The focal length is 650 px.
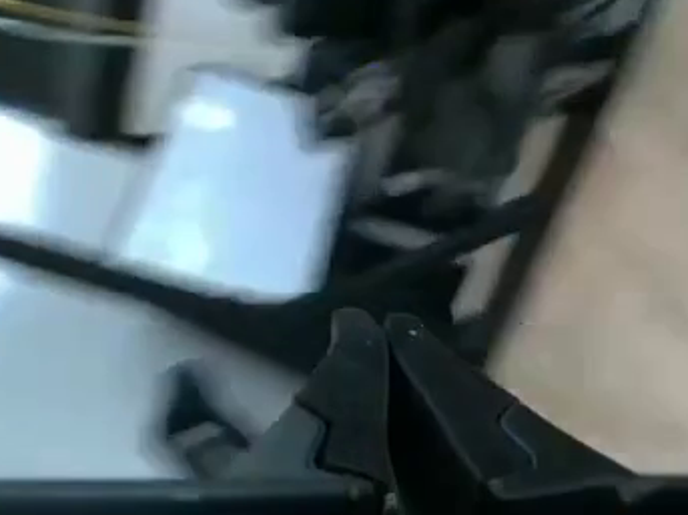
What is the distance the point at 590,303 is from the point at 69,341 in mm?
2216

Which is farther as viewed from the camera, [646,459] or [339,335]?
[646,459]

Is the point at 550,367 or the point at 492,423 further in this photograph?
the point at 550,367

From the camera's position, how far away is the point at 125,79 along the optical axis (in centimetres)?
316.4

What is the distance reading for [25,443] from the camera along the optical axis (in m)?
2.167

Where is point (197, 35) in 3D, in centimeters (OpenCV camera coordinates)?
(-70.7, -107.3, 308.8)

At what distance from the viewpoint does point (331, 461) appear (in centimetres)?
6.1

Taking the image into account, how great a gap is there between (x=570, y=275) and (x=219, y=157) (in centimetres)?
239.1

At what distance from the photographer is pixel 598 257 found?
0.535m

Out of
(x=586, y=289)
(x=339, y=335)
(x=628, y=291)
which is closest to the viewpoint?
(x=339, y=335)

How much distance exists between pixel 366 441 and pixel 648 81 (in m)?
0.554

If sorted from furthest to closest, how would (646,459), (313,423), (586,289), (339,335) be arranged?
(586,289), (646,459), (339,335), (313,423)

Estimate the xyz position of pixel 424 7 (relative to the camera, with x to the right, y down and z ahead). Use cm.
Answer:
(4.6, -14.5, 37.3)

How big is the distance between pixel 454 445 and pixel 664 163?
0.470 meters

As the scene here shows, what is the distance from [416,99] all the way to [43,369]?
226.7 centimetres

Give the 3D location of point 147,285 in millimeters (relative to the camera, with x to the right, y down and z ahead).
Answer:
(-212, 30, 697)

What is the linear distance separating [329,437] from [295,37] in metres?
0.367

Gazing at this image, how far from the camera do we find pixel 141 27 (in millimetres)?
3059

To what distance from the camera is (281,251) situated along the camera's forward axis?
2698 mm

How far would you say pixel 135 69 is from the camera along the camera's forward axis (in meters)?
3.123

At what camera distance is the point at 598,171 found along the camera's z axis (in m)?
0.586

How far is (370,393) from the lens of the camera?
75mm

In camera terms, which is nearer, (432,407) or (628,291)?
(432,407)
